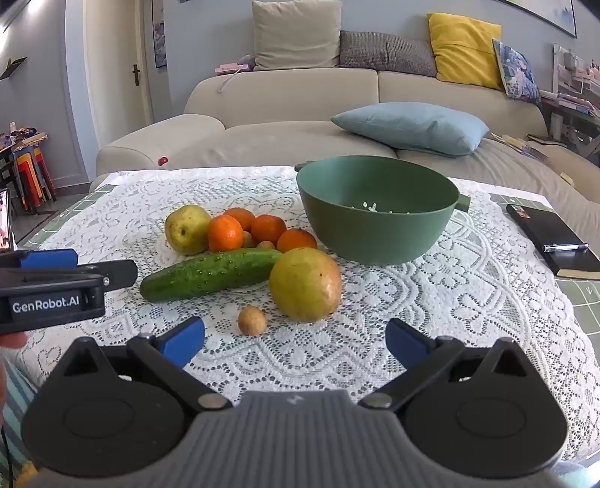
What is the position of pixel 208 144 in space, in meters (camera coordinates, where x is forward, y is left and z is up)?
(0.874, 0.295, 0.369)

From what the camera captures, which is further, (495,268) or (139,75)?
(139,75)

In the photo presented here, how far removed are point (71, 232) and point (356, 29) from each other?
59.46 inches

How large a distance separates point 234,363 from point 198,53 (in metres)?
1.749

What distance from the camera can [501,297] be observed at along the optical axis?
0.830ft

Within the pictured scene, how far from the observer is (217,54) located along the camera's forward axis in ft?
4.210

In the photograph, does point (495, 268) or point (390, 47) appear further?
point (390, 47)

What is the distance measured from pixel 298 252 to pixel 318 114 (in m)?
1.153

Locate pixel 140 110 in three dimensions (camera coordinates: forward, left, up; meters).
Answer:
(2.445, 1.693, 1.551)

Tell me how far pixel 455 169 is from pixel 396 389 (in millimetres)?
736

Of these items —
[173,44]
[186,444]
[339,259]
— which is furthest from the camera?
[173,44]

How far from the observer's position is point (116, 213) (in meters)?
0.484

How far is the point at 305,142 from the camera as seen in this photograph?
777 millimetres

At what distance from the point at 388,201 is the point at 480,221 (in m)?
0.170

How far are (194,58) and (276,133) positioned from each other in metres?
1.033

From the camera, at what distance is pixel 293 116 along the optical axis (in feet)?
4.006

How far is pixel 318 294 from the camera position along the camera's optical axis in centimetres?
22.2

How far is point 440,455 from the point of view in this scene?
3.7 cm

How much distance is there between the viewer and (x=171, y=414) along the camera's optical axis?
49mm

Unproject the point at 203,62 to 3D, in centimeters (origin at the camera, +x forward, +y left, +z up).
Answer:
(132.1, 54.5, 112.4)

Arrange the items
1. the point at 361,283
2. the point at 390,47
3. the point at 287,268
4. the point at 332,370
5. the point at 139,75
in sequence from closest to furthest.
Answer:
the point at 332,370
the point at 287,268
the point at 361,283
the point at 390,47
the point at 139,75

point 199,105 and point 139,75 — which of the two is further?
point 139,75

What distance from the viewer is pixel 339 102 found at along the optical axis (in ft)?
3.818
